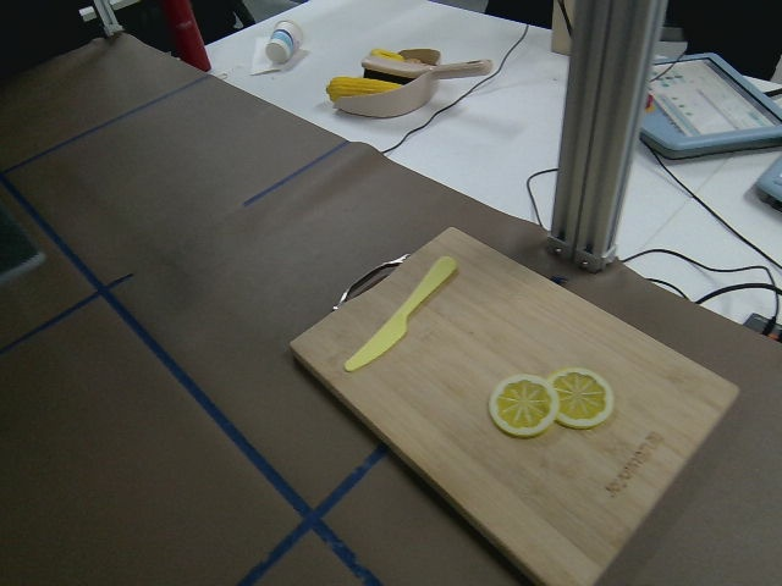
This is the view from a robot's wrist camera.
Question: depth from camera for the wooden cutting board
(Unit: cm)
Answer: I'd estimate 42.2 centimeters.

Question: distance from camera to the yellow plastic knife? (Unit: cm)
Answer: I'd estimate 55.6 centimeters.

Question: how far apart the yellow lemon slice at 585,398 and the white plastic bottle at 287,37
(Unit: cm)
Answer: Approximately 112.2 centimeters.

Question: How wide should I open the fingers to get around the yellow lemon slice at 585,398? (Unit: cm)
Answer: Roughly 4.3 centimeters.

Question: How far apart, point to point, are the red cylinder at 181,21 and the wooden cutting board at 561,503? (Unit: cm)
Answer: Estimated: 124.1 centimeters.

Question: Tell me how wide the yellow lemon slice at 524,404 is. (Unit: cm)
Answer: Something like 5.5 centimeters.

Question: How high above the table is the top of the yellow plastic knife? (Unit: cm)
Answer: It reaches 1.9 centimeters.

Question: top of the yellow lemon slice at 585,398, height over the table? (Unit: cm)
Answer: It reaches 1.9 centimeters.

